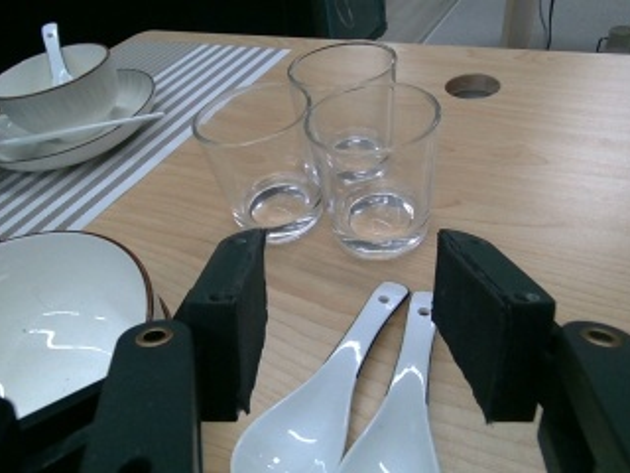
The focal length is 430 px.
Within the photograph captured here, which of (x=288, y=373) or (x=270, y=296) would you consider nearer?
(x=288, y=373)

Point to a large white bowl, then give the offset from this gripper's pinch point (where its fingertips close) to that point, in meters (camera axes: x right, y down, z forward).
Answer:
(8, 316), offset (-0.148, 0.028, 0.081)

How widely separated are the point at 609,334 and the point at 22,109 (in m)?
0.45

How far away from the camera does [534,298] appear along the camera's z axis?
0.07 meters

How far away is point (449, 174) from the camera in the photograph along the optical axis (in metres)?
0.32

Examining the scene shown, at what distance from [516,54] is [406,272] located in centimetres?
30.7

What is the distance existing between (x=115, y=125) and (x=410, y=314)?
13.39 inches

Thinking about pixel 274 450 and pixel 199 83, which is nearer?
pixel 274 450

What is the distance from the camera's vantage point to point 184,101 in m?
0.48

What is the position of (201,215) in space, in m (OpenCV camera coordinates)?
(-0.087, -0.016, 0.329)

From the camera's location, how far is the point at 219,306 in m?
0.07

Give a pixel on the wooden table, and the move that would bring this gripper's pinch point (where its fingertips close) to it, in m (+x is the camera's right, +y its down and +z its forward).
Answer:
[609,168], offset (0.194, -0.055, 0.181)

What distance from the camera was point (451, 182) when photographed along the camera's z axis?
309mm

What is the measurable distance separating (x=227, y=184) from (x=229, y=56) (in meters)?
0.36

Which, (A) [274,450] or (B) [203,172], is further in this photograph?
(B) [203,172]

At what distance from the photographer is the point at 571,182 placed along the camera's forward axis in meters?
0.29

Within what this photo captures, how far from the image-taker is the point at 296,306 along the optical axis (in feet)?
0.83

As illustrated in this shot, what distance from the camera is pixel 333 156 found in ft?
0.72

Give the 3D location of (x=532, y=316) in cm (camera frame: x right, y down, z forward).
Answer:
(3.6, 1.3, 7.0)
